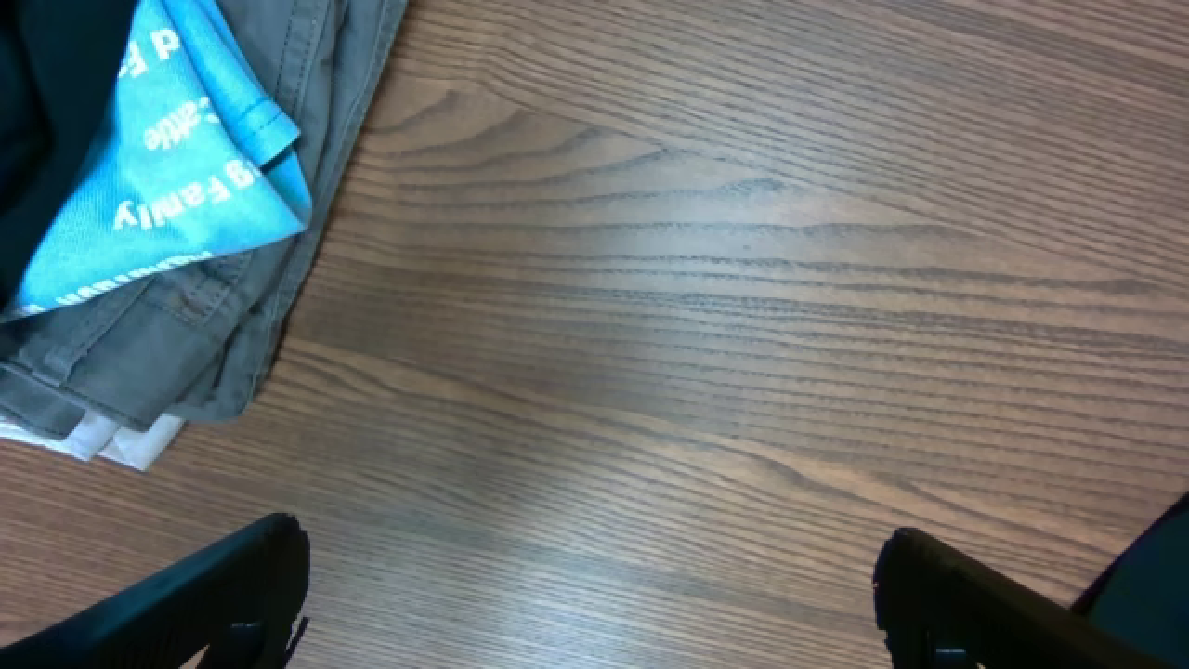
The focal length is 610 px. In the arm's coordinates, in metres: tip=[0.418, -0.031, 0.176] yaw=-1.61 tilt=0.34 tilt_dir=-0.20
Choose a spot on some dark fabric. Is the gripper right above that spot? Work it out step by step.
Dark fabric: pixel (64, 36)
Spot straight below the gripper: (572, 362)
Offset right in the image ~ -0.141 m
Offset up in the image ~ 0.106 m
Image right, in the arm's axes = (cos(yaw), sin(yaw)) = (cos(-1.61), sin(-1.61)) = (-0.039, -0.999)
Image up, in the arm's axes = (-sin(yaw), cos(yaw)) = (0.999, -0.039)
Move = offset right * image right + offset up * image up = -0.141 * (-0.039, -0.999) + 0.106 * (0.999, -0.039) = (0.111, 0.137) m
Goal = tip + move = (0.418, -0.031) + (0.111, 0.137) = (0.529, 0.106) m
Distance to move = sqrt(0.111**2 + 0.137**2) = 0.176 m
Lined up (within 0.02 m)? 0.176 >= 0.02, so no
